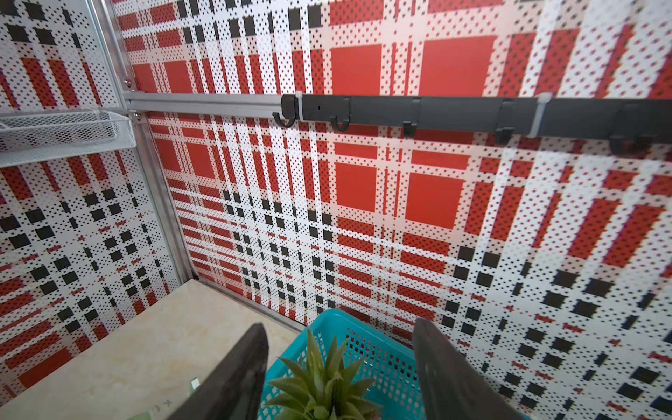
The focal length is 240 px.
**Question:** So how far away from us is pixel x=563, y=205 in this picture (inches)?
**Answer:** 10.3 in

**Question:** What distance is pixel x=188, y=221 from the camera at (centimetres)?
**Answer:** 62.8 cm

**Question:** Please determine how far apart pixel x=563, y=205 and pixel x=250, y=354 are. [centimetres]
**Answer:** 33.8 cm

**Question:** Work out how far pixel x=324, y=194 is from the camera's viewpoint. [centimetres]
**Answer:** 40.8 cm

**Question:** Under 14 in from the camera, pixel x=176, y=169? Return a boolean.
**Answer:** false

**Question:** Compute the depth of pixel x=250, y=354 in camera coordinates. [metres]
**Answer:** 0.079 m

